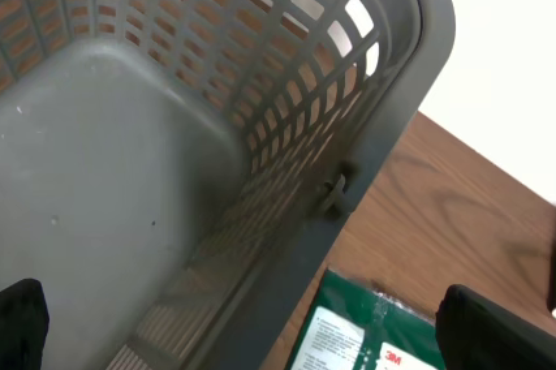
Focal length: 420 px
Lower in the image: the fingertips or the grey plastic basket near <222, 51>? In the image, the fingertips appear lower than the grey plastic basket near <222, 51>.
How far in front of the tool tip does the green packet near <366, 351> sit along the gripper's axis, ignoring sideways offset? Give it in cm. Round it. 21 centimetres ahead.
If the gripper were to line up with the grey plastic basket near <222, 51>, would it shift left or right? The answer is left.
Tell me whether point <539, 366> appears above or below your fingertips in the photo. In the photo, point <539, 366> is below the fingertips.
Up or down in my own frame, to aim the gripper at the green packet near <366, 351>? Go down.
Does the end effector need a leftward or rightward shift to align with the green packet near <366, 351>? Pretty sure it's right.
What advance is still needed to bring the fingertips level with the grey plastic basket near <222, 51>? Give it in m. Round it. 0.31 metres in the pointing direction.
